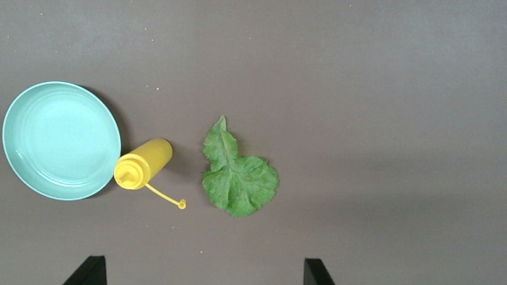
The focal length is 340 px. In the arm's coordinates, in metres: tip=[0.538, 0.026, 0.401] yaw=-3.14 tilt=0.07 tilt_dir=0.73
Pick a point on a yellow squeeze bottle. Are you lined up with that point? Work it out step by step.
Yellow squeeze bottle: pixel (144, 166)
Spot straight below the gripper: (233, 141)
Gap right in the picture ≈ -0.109 m
Gap up in the picture ≈ -0.012 m
Picture right, in the arm's axes = (cos(yaw), sin(yaw)) = (cos(-3.14), sin(-3.14)) = (-1.000, -0.002)
Picture up, in the arm's axes = (-sin(yaw), cos(yaw)) = (0.002, -1.000)
Move = gap right × picture right + gap up × picture up = -0.109 × (-1.000, -0.002) + (-0.012) × (0.002, -1.000) = (0.109, 0.012) m
Target = tip + move = (0.538, 0.026) + (0.109, 0.012) = (0.647, 0.038) m
Distance to move = √(0.109² + 0.012²) = 0.110 m
Lined up (within 0.02 m)? 0.110 ≥ 0.02, so no
